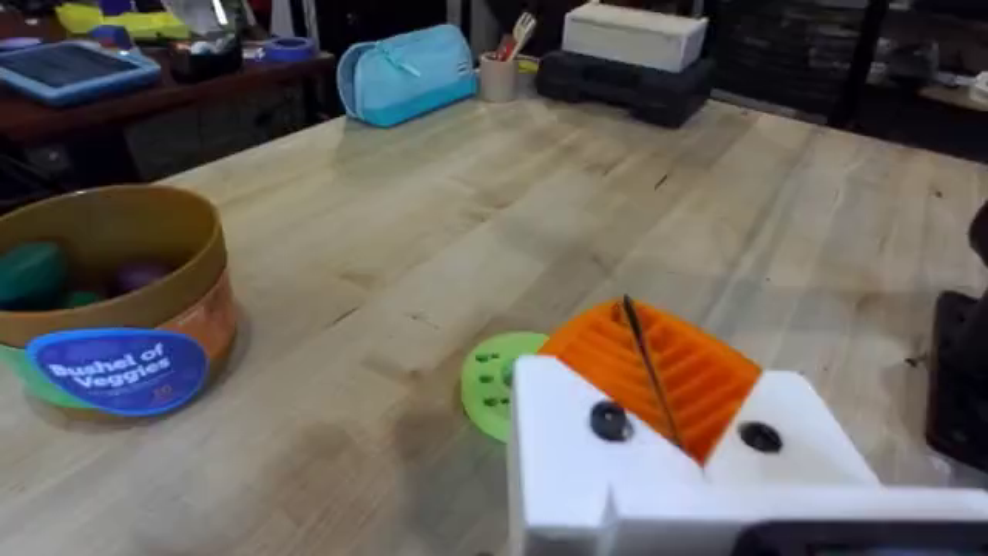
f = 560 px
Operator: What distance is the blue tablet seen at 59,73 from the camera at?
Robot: 107.6 cm
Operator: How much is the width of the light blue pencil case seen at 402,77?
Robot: 10.7 cm
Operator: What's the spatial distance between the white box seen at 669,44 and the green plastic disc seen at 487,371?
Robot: 65.2 cm
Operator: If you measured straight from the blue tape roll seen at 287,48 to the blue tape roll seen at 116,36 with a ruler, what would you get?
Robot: 36.2 cm
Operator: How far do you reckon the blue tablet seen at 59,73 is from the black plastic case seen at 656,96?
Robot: 110.6 cm
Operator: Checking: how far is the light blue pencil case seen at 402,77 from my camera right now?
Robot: 76.0 cm
